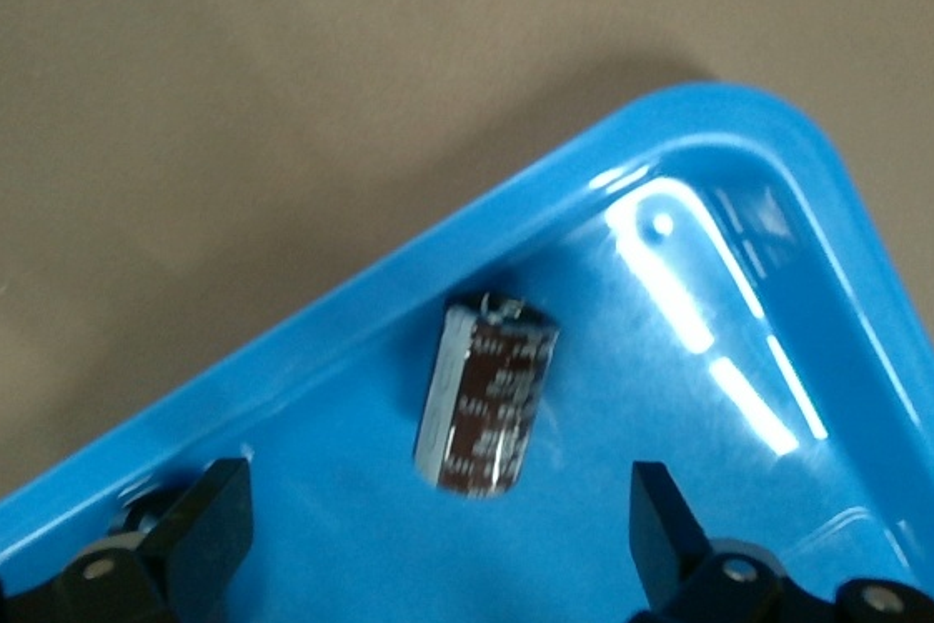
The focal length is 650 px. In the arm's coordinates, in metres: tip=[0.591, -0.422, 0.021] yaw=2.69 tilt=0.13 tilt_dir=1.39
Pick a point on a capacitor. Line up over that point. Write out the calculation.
Capacitor: pixel (496, 342)
Spot straight below the gripper: (441, 497)
Offset right in the picture ≈ 0.015 m
Offset up in the picture ≈ 0.043 m
Picture right, in the arm's axes = (cos(yaw), sin(yaw)) = (cos(2.69), sin(2.69)) = (-0.900, 0.436)
Picture up, in the arm's axes = (-sin(yaw), cos(yaw)) = (-0.436, -0.900)
Move = offset right × picture right + offset up × picture up = 0.015 × (-0.900, 0.436) + 0.043 × (-0.436, -0.900) = (-0.032, -0.032) m
Target = tip + move = (0.591, -0.422) + (-0.032, -0.032) = (0.559, -0.454) m
Length of the move = √((-0.032)² + (-0.032)²) = 0.045 m
Already lined up (within 0.02 m)? 0.045 ≥ 0.02, so no
